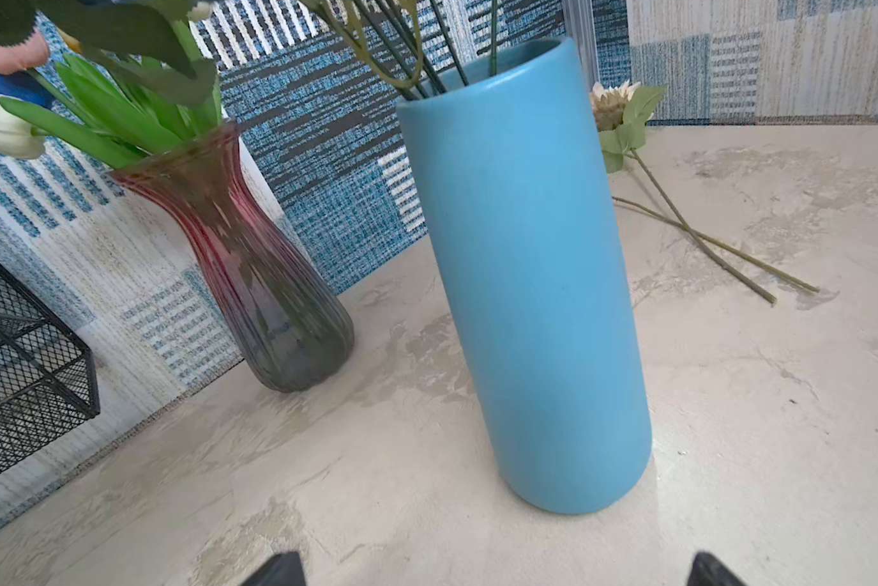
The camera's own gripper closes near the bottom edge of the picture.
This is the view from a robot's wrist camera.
left or right of the gripper, the stem near <703, 246>?
Right
Along the direction of approach, how far does the stem near <703, 246> lie ahead of the tips? Measure in centimeters. Round it.
33 cm
What vertical jog, in the gripper's own frame, puts the fingertips in line with the tall blue vase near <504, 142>? Measure in centimeters. Round it.
Up by 8 cm
What's the remaining forward stroke to the tall blue vase? Measure in centimeters. Round it.
9 cm
